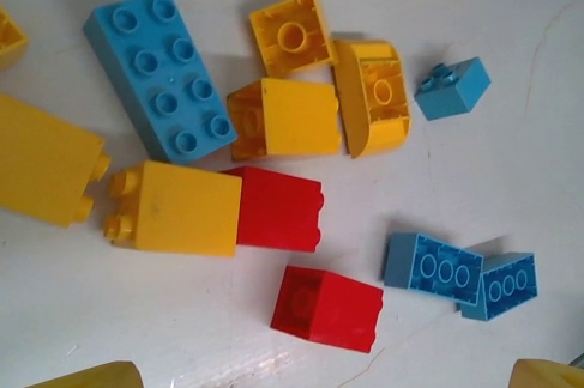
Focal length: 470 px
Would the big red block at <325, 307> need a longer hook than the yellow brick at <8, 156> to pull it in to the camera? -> yes
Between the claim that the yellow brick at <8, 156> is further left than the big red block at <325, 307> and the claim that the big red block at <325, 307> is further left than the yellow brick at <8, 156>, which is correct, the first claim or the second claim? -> the first claim
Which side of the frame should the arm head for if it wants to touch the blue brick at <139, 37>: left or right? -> left
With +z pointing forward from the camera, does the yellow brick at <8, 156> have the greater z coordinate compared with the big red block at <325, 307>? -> no
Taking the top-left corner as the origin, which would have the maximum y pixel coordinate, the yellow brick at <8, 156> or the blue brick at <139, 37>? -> the yellow brick
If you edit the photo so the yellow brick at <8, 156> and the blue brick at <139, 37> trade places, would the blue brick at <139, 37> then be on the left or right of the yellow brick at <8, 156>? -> left
